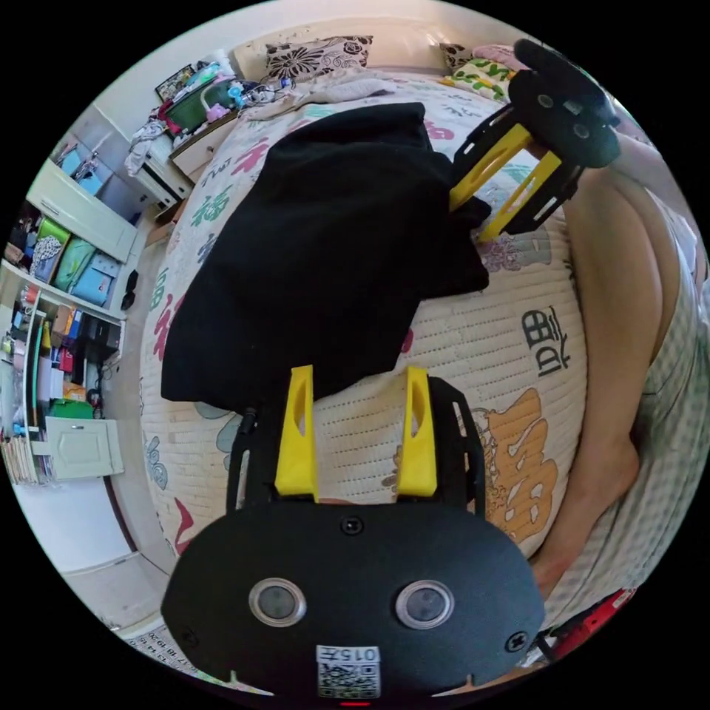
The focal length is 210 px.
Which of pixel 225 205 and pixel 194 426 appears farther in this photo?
pixel 225 205

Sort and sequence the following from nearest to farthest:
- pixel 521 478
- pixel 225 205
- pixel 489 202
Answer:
pixel 521 478
pixel 489 202
pixel 225 205

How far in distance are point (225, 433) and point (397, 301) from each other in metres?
0.24

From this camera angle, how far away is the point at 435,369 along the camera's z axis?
0.19m

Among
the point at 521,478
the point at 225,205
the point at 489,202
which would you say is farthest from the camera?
the point at 225,205

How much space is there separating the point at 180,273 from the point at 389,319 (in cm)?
38.9

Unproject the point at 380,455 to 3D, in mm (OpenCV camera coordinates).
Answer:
(21, 90, 187)

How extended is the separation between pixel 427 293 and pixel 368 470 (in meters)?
0.18

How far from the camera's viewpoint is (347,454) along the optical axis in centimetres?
19.1

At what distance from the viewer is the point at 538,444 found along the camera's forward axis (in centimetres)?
16.3

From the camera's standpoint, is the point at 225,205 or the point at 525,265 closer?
the point at 525,265

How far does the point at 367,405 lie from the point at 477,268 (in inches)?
7.38

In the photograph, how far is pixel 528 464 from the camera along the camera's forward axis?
16.2 centimetres

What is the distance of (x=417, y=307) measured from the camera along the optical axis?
0.655 ft

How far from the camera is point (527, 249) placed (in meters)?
0.19

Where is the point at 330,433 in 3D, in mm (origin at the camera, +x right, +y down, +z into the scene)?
(-27, 70, 197)

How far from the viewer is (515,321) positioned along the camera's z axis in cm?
18.4

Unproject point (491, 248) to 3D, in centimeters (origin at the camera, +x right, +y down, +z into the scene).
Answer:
(15.9, -13.6, 19.7)

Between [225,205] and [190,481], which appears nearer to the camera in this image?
[190,481]

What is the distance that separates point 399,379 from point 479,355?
0.08 metres

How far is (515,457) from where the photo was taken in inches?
6.54

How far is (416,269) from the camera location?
19.8 centimetres

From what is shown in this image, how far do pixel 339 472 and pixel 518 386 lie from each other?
20.0 centimetres
